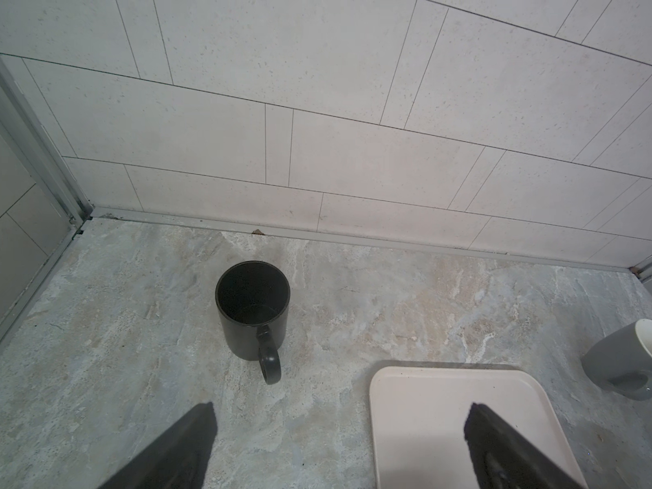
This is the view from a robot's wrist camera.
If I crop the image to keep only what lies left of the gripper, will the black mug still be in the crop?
yes
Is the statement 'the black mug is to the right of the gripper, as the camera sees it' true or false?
false
